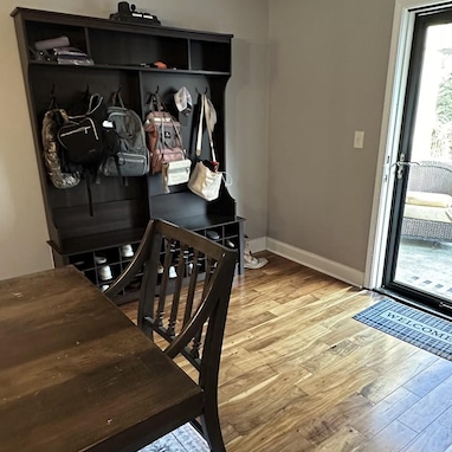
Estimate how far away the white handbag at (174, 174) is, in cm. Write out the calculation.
Opposite edges: (188, 158), (167, 190)
Physical size ≈ 27.9 cm
Size in the image = √((188 − 167)² + (190 − 158)²) = 38 px
Focal length ≈ 400 px
Depth = focal length × physical size ÷ size in the image = 400 × 27.9 ÷ 38 = 293.7 cm
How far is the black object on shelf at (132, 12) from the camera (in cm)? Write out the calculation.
Opposite edges: (110, 14), (161, 24)
Physical size ≈ 32.8 cm
Size in the image = √((161 − 110)² + (24 − 14)²) = 52 px
Depth = focal length × physical size ÷ size in the image = 400 × 32.8 ÷ 52 = 252.3 cm
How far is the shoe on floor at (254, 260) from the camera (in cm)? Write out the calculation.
Opposite edges: (244, 235), (244, 269)
Physical size ≈ 31.6 cm
Size in the image = 269 − 235 = 34 px
Depth = focal length × physical size ÷ size in the image = 400 × 31.6 ÷ 34 = 371.8 cm
